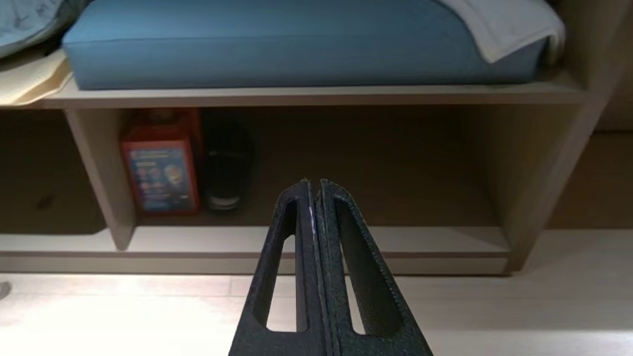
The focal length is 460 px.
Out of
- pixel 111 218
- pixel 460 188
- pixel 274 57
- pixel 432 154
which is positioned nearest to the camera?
pixel 274 57

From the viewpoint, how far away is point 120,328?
853 mm

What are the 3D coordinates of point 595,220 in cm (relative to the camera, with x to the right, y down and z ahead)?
(63.9, 10.1, 112.0)

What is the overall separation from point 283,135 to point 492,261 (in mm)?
582

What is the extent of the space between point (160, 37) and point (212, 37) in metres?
0.076

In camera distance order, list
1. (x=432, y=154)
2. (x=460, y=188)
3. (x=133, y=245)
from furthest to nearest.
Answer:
(x=432, y=154) → (x=460, y=188) → (x=133, y=245)

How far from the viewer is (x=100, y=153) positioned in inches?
31.34

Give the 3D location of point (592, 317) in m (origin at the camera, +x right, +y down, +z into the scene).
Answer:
(0.531, 0.270, 0.923)

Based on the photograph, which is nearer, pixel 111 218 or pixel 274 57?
pixel 274 57

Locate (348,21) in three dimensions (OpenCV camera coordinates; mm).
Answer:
(44, -229, 706)

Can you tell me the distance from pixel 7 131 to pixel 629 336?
151.9 centimetres

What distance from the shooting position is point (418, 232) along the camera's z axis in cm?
97.7

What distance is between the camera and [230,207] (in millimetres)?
970

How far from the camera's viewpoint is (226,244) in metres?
0.935

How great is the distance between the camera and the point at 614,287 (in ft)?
3.210

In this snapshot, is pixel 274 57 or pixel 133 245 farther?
pixel 133 245

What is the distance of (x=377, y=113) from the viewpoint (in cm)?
129.1

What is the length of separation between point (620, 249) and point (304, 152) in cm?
73.3

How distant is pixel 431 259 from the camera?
95.2 cm

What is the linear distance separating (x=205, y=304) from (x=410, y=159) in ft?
1.959

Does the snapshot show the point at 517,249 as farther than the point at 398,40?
Yes

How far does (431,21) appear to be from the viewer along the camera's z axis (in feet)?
2.330

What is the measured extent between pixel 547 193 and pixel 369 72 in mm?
395
